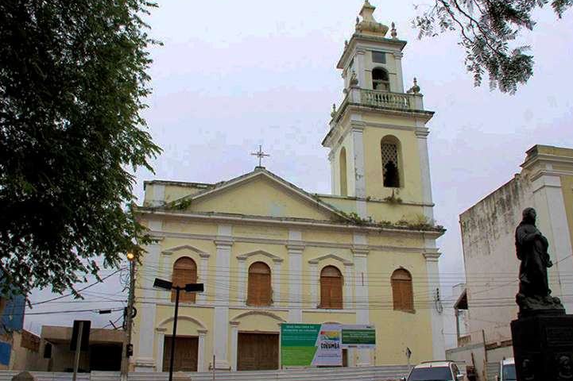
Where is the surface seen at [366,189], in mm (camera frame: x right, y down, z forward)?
(3689, -54, 27152)

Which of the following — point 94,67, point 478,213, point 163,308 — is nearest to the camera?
point 94,67

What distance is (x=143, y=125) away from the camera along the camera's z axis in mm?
13462

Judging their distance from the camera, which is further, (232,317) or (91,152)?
(232,317)

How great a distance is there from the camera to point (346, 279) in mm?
25400

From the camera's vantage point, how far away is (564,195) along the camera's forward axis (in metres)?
25.8

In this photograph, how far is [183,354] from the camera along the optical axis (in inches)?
899

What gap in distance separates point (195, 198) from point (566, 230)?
1580 cm

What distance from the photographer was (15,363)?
1139 inches

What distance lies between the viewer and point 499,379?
15596 mm

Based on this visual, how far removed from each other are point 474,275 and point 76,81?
27.5 meters

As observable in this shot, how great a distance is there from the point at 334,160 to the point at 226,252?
8914mm

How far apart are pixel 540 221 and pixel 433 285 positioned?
5.55m

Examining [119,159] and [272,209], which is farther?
[272,209]

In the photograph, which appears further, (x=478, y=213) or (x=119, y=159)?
(x=478, y=213)

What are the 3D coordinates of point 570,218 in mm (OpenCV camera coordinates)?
(12274, 1221, 25472)

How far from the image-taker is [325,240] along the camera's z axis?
25.8 metres

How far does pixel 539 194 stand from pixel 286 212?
1121 cm

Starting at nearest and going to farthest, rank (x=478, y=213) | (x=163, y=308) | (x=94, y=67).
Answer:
(x=94, y=67) → (x=163, y=308) → (x=478, y=213)

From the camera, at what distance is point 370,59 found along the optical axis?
29.5 metres

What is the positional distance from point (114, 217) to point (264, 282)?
1301 cm

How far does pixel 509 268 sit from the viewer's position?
29.6 metres

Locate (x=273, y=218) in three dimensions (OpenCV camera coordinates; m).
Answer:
(-0.54, 1.20, 25.23)
